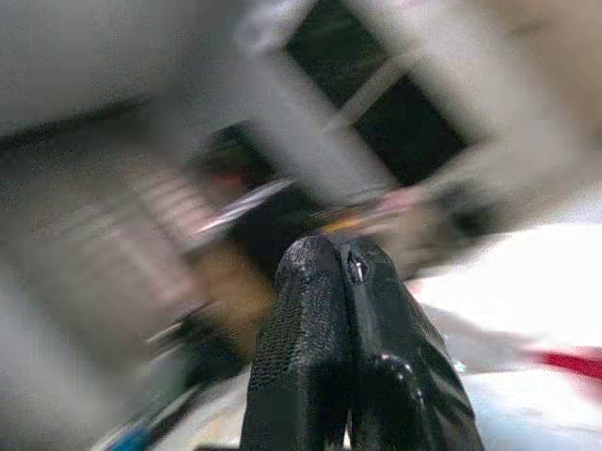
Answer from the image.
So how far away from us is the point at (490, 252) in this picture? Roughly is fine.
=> It's about 40 centimeters away.
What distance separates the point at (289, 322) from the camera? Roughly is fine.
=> It's roughly 6 centimeters from the lens.
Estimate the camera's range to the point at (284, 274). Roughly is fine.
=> About 8 centimeters.
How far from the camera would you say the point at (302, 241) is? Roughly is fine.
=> Its depth is about 9 centimeters.
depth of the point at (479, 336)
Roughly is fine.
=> Close to 36 centimeters.
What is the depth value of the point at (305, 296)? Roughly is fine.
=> 7 centimeters or so.
